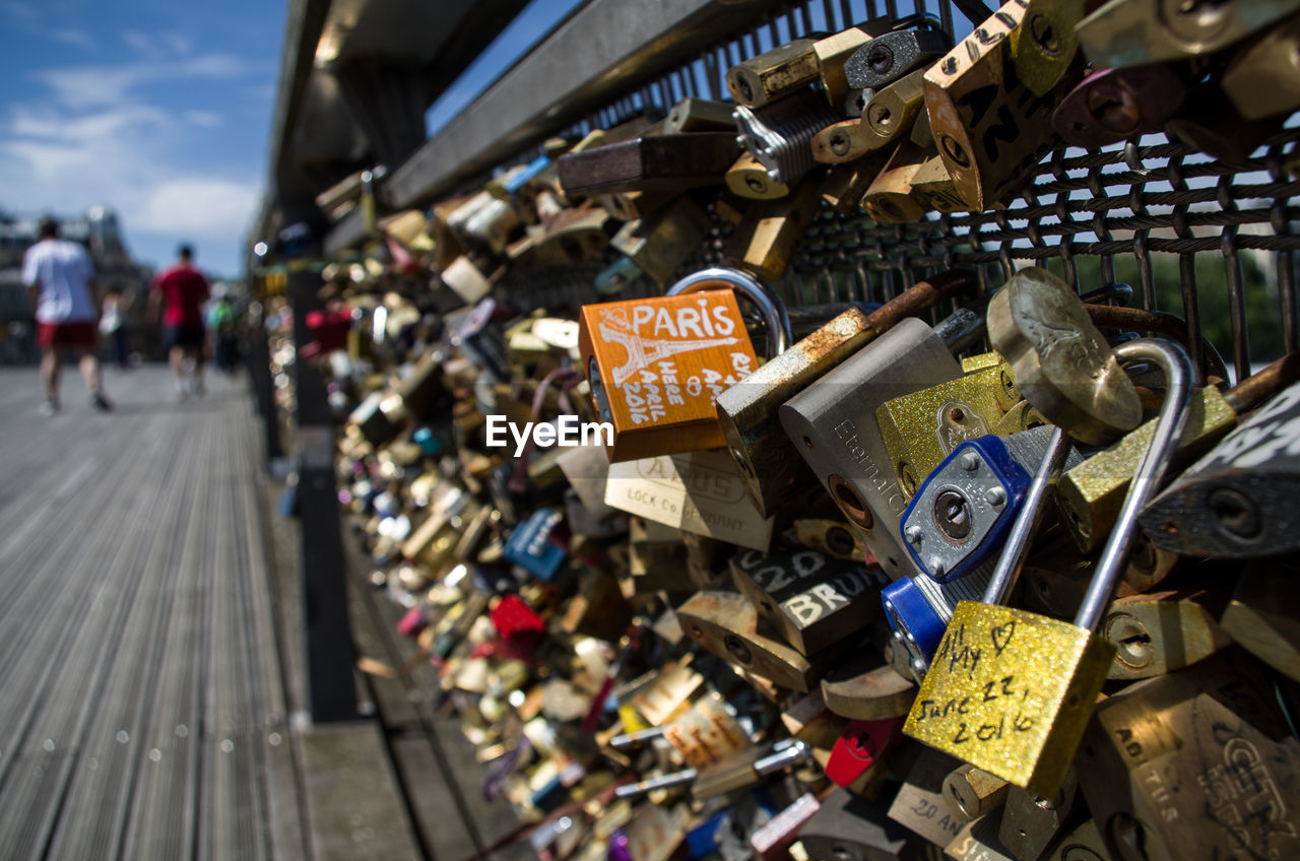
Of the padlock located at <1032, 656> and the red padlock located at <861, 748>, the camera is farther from the red padlock.
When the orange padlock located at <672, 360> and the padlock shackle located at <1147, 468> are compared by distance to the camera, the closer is the padlock shackle.
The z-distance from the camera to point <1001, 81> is 26.8 centimetres.
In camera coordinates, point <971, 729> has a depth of 25.1 centimetres.
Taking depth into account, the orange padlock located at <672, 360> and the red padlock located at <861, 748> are 13.3 centimetres apart.
